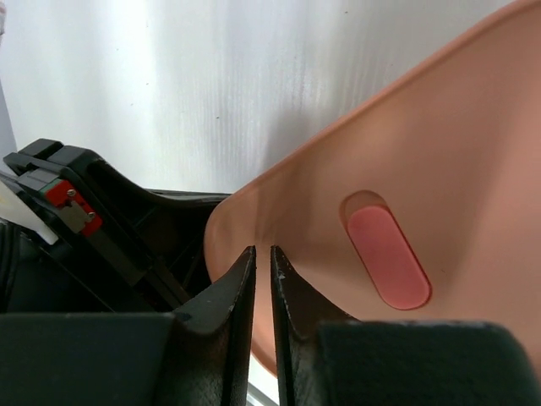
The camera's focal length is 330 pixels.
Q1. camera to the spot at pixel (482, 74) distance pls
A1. Around 9.2 centimetres.

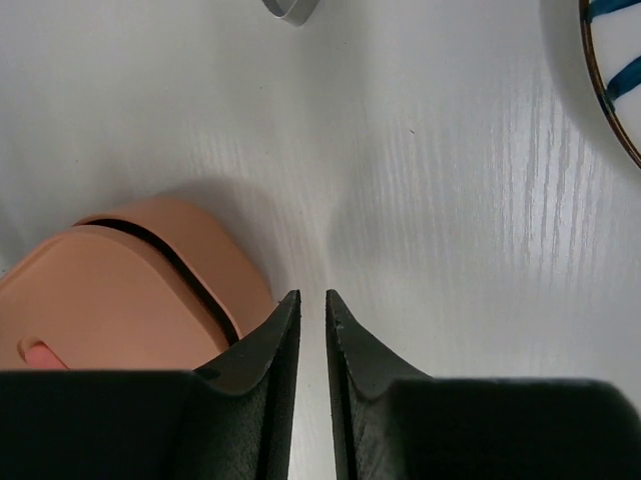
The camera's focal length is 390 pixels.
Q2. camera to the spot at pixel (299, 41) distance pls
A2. Around 15.7 centimetres.

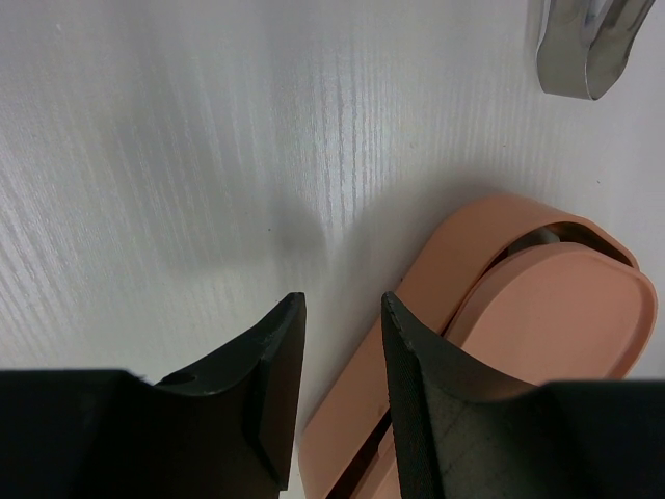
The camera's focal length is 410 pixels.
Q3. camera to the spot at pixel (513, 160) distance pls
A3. Around 18.6 centimetres.

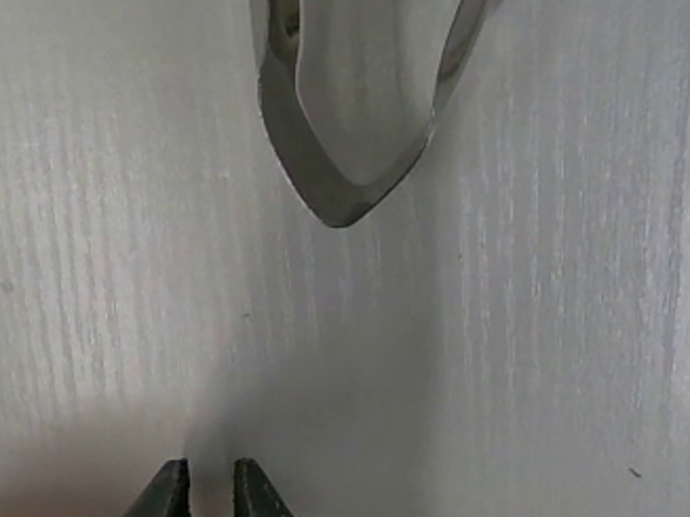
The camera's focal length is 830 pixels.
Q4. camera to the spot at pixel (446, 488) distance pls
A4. Around 13.9 centimetres.

